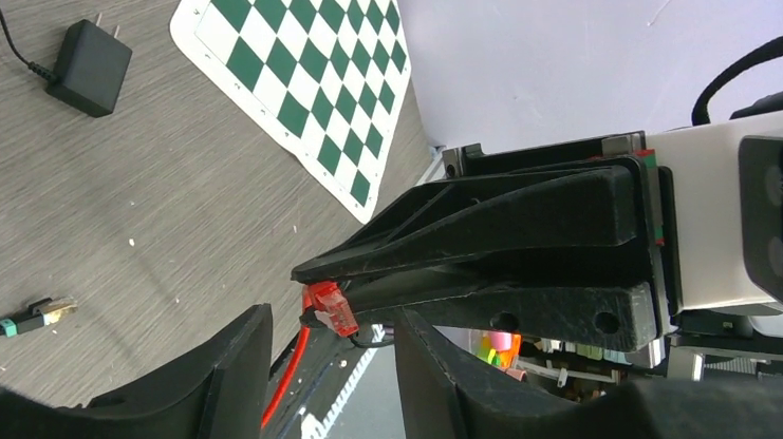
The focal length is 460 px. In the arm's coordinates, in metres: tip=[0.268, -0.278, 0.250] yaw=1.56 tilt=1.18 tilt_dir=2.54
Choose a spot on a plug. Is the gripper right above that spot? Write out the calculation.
Plug: at (94, 55)
Spot straight below the gripper: (32, 283)
Gap right in the image ~ 0.023 m
Gap up in the image ~ 0.148 m
Image right, in the arm's axes = (cos(yaw), sin(yaw)) = (cos(1.56), sin(1.56)) = (0.011, 1.000)
Image up, in the arm's axes = (-sin(yaw), cos(yaw)) = (-1.000, 0.011)
Move = gap right * image right + gap up * image up = 0.023 * (0.011, 1.000) + 0.148 * (-1.000, 0.011) = (-0.148, 0.025) m
Goal = tip + move = (0.268, -0.278) + (-0.148, 0.025) = (0.120, -0.253) m
Length of the move = sqrt((-0.148)**2 + 0.025**2) = 0.150 m
Lined up (within 0.02 m)? 0.150 >= 0.02, so no
